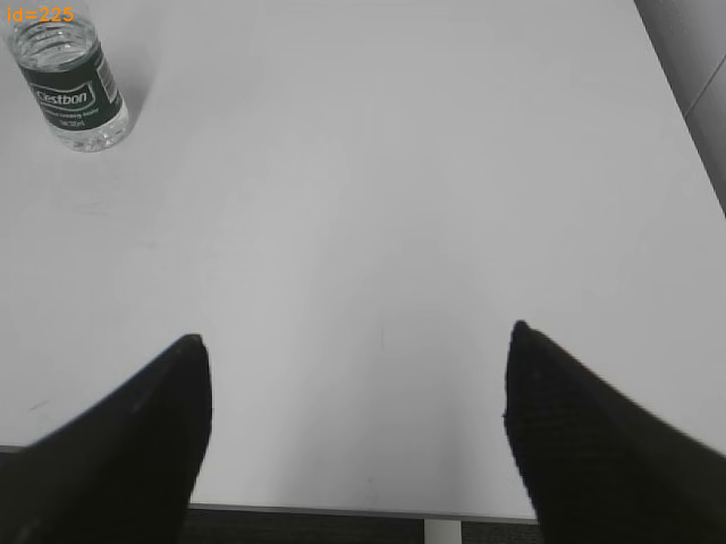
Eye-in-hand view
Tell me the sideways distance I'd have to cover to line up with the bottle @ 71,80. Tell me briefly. Best guess: 19.0 cm left.
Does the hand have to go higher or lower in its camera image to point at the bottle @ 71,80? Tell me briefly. Needs to go up.
